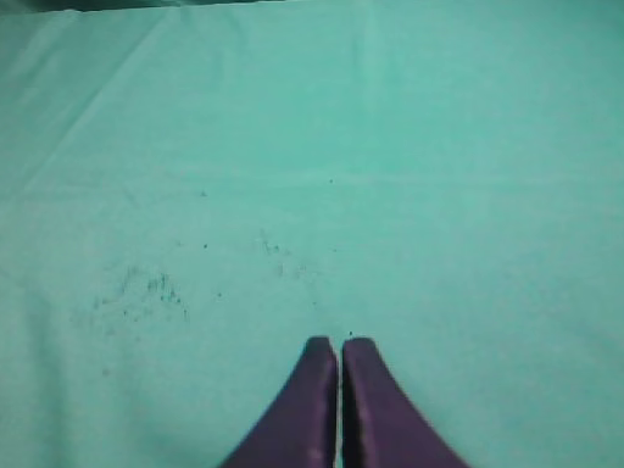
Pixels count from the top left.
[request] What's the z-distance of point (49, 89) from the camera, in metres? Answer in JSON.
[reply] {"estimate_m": 0.559}
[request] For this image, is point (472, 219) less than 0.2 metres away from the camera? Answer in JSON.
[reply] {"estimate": false}
